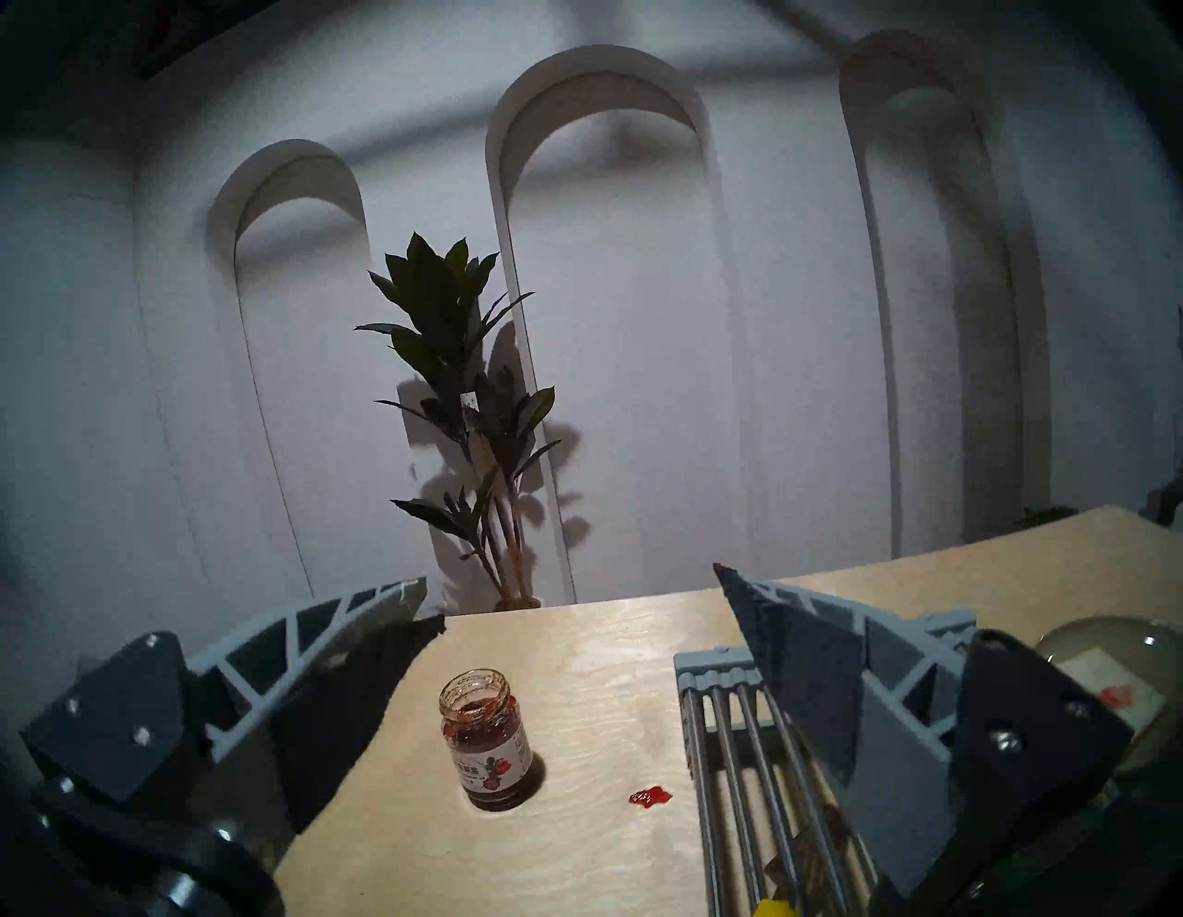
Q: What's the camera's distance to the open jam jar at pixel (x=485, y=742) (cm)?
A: approximately 28.3 cm
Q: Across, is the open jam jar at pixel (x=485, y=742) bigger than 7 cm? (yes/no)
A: no
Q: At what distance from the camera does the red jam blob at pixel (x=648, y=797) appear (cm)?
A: approximately 28.9 cm
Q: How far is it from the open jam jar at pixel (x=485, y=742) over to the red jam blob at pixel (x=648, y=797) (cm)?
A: approximately 12.1 cm
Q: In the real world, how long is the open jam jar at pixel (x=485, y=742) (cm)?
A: approximately 10.0 cm
